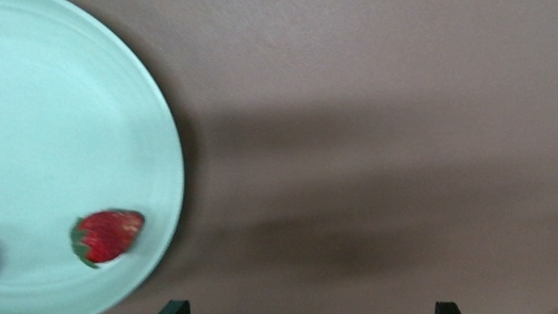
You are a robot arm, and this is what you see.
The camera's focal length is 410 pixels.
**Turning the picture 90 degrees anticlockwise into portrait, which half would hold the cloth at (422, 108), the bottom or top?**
top

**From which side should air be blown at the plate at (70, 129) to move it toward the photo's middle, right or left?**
left

